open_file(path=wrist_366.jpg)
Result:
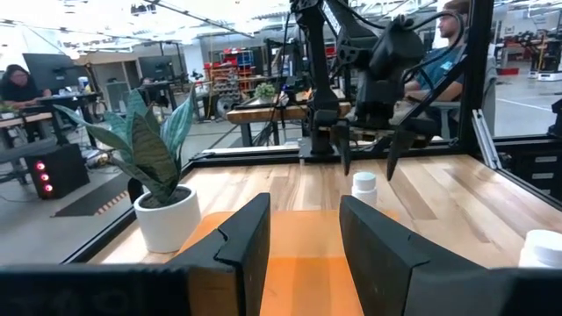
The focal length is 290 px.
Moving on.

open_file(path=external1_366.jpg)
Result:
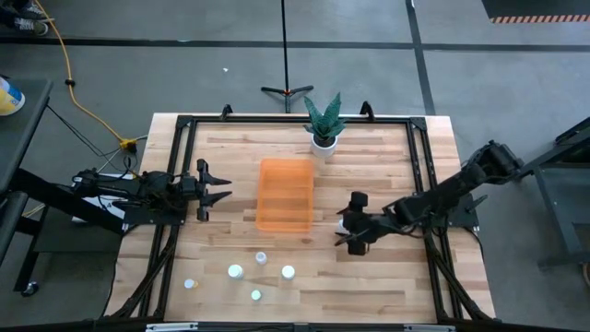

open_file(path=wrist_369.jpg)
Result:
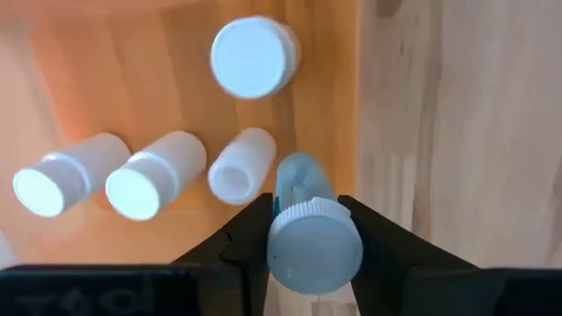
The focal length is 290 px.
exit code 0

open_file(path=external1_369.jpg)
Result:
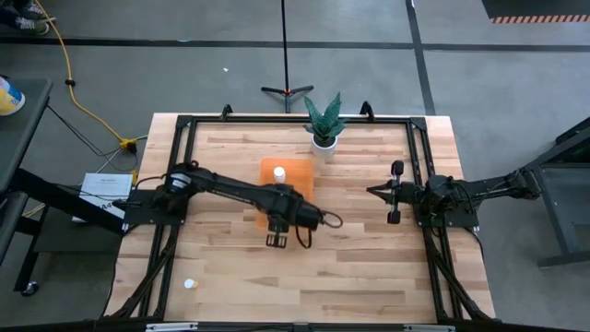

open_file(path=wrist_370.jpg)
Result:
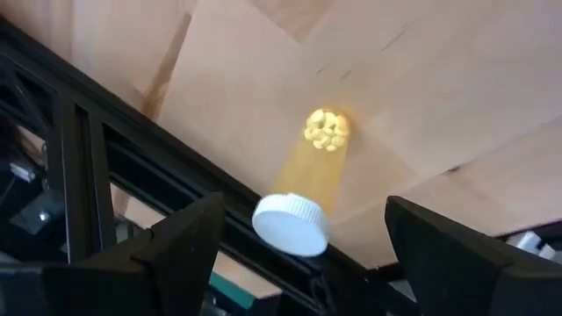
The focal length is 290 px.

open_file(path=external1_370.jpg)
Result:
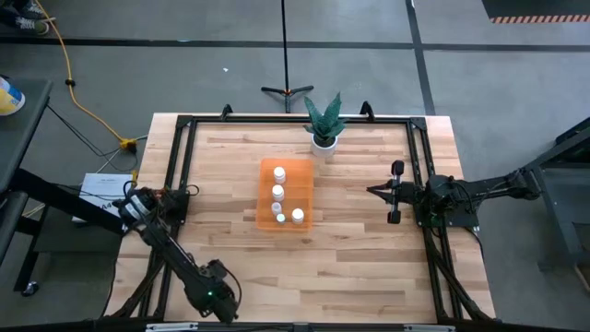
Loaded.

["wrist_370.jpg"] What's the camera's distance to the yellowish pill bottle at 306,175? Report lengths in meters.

About 0.11 m.

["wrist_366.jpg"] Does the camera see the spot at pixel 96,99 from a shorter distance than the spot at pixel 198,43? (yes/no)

Yes.

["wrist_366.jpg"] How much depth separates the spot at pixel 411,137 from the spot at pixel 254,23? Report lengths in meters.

About 4.39 m.

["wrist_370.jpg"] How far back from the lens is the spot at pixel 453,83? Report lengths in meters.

About 0.11 m.

